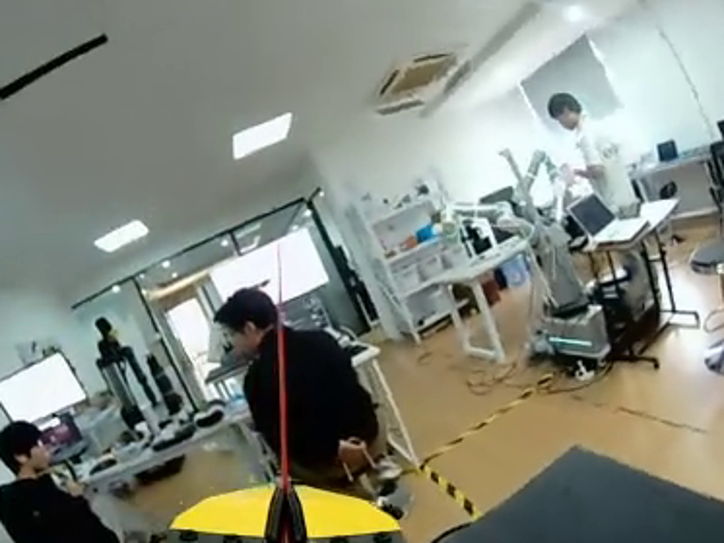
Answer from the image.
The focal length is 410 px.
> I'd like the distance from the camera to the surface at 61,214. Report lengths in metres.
It's 2.804 m away.
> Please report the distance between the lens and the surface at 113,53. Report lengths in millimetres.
About 1532 mm from the camera.
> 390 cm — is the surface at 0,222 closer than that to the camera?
yes
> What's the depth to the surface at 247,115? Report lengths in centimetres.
Estimated at 311.1 cm.
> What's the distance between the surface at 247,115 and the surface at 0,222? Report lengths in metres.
2.188 m or so.
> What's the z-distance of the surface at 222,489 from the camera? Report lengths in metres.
It's 2.721 m away.
